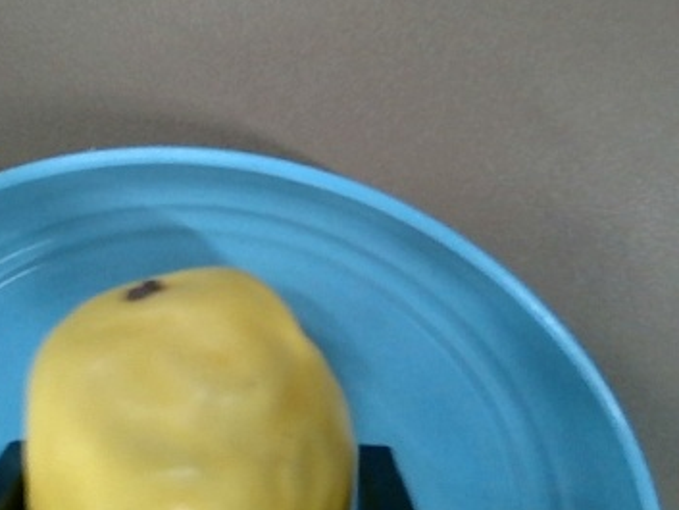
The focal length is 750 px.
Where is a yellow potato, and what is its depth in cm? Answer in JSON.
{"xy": [181, 453], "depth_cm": 12.2}
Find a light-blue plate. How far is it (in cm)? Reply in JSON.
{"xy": [501, 360], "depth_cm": 15.6}
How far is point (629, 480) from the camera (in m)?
0.146
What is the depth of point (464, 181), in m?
0.163
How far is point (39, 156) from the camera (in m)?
0.166
